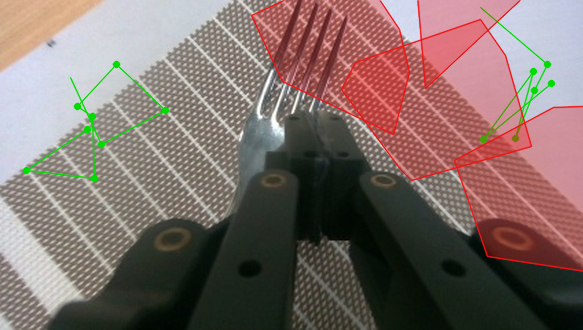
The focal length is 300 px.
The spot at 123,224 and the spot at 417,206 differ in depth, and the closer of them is the spot at 417,206.
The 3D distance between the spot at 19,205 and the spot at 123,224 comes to 3.7 cm.
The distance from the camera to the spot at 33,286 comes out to 10.0 cm.
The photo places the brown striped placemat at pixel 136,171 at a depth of 10.9 cm.
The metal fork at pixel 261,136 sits 11.2 cm from the camera.
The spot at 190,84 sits 11.5 cm from the camera.
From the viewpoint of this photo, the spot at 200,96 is 11.4 cm away.
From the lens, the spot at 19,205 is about 10.5 cm away.
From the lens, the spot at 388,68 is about 12.0 cm away.
